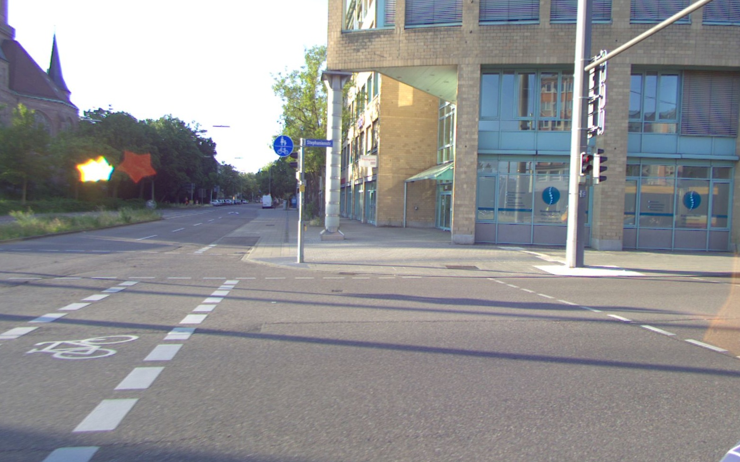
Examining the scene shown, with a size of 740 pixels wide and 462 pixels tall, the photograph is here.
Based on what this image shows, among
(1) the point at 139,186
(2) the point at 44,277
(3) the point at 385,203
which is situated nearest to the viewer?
(2) the point at 44,277

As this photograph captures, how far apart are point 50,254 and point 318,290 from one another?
8.51 meters

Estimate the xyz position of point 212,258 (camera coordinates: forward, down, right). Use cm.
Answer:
(1376, 77, -461)

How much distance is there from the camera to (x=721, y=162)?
1830cm

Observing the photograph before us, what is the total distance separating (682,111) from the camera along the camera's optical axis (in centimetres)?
1814

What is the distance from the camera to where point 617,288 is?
9856 mm

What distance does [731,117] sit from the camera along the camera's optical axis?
18.2 metres

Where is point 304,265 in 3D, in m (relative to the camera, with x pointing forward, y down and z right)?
(12.93, 0.90, -1.79)

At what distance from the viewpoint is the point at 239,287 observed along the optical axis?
339 inches

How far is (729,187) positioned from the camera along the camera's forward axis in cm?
1850

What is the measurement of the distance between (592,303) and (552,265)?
18.4ft

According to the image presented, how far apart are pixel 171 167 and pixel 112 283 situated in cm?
6608

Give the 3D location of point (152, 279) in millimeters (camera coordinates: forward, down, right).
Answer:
(9243, 921, -4261)

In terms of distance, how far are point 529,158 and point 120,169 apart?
5519 cm

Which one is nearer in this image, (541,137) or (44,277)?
(44,277)

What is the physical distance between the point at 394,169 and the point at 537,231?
1252cm

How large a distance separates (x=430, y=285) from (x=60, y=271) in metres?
7.67

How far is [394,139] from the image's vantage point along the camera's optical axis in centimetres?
2945

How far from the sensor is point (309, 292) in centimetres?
833

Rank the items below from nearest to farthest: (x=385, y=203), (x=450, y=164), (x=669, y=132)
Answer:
(x=669, y=132) → (x=450, y=164) → (x=385, y=203)

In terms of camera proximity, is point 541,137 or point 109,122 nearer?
point 541,137

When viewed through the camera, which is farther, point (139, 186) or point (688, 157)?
point (139, 186)

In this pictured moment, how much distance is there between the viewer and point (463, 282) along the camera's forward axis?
10399 millimetres
